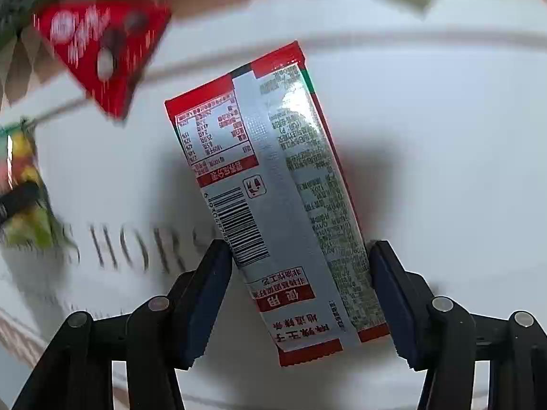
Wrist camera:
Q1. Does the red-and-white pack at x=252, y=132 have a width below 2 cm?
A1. Nope.

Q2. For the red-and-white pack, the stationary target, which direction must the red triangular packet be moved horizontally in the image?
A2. right

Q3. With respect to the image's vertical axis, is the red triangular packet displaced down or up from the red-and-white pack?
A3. up

